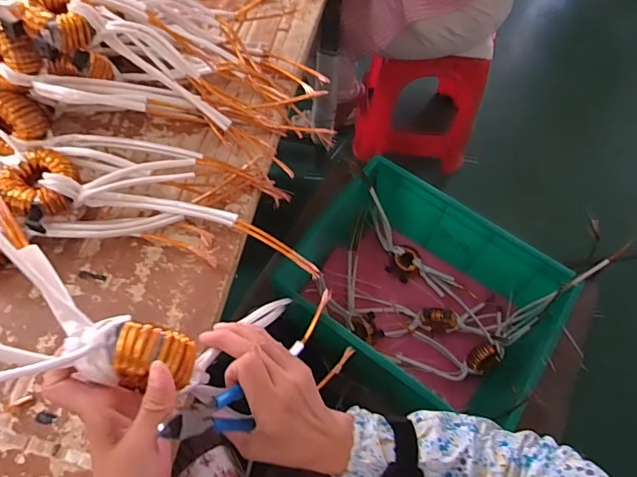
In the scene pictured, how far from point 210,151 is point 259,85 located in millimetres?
122

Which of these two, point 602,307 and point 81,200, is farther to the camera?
point 602,307

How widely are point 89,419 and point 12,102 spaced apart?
1.321ft

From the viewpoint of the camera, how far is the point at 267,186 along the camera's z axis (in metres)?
0.581

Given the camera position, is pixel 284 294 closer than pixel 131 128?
No

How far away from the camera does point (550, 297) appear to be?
3.016ft

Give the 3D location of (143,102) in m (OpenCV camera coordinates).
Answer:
(-0.211, -0.164, 0.543)

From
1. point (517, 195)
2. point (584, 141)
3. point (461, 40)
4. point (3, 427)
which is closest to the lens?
point (3, 427)

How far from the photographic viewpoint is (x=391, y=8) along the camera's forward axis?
1.003m

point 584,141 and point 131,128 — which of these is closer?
point 131,128

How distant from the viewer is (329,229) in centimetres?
104.8

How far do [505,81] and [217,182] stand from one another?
1.693 meters

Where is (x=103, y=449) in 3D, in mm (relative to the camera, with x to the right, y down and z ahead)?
(-143, 140, 299)

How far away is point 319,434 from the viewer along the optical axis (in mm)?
374

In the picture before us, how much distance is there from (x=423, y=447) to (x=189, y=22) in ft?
2.039

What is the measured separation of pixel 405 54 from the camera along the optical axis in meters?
1.079

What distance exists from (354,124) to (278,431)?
1261 mm

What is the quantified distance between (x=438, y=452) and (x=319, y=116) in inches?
39.02

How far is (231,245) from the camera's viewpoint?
53.9 cm

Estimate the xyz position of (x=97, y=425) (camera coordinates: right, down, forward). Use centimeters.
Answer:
(-14.8, 12.5, 30.2)

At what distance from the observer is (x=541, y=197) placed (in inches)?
70.48

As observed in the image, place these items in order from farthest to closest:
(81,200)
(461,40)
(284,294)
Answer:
(461,40) > (284,294) > (81,200)

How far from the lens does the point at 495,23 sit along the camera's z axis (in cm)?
108.0
